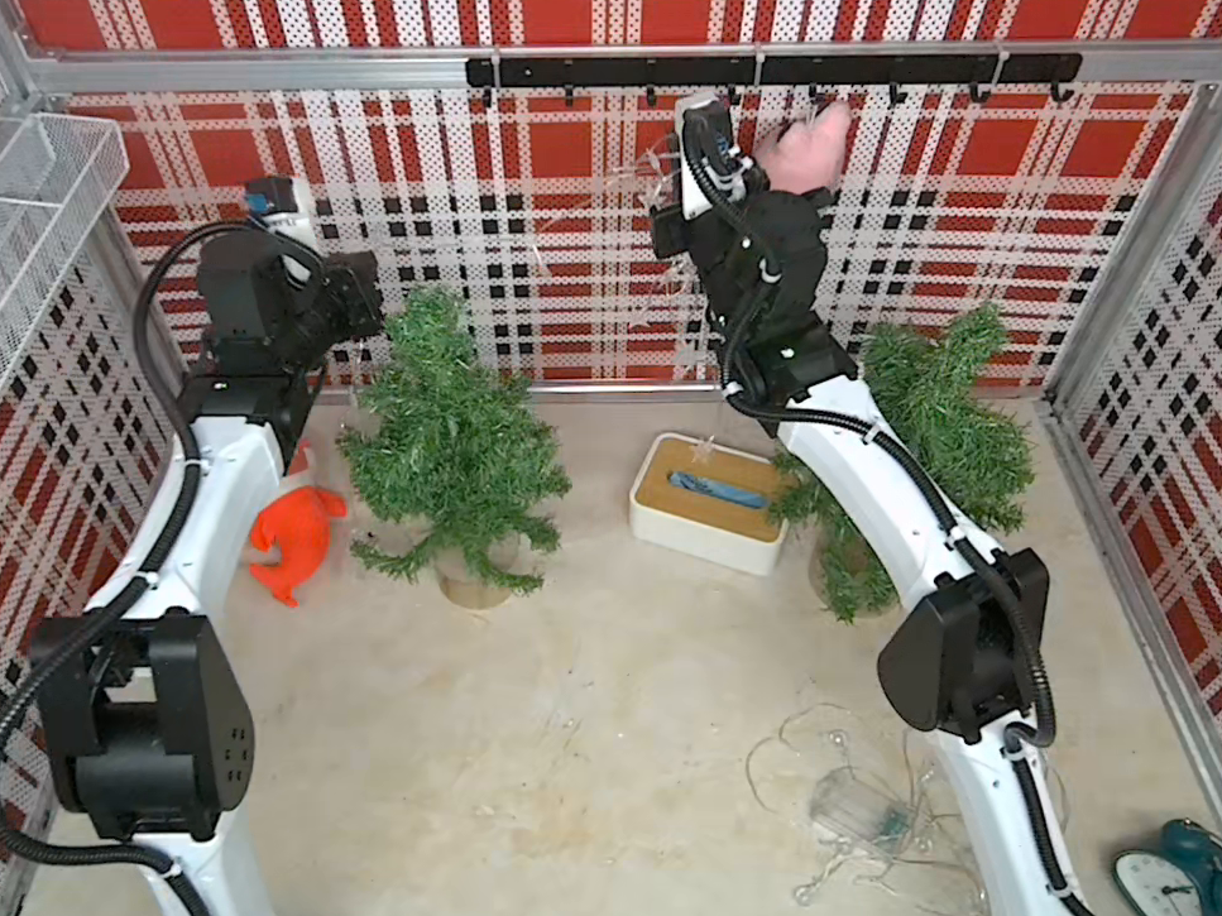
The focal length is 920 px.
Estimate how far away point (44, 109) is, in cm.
92.1
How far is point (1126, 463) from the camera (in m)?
1.143
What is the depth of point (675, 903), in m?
0.830
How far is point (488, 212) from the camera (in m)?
1.074
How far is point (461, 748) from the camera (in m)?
0.931
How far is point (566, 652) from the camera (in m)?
0.998
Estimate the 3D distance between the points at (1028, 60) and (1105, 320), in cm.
39.1
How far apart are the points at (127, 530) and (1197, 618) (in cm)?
125.2
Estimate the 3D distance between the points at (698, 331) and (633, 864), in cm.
68.3
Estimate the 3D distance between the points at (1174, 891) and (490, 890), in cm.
58.9
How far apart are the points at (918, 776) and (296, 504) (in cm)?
71.3
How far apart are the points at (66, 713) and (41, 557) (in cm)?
54.8
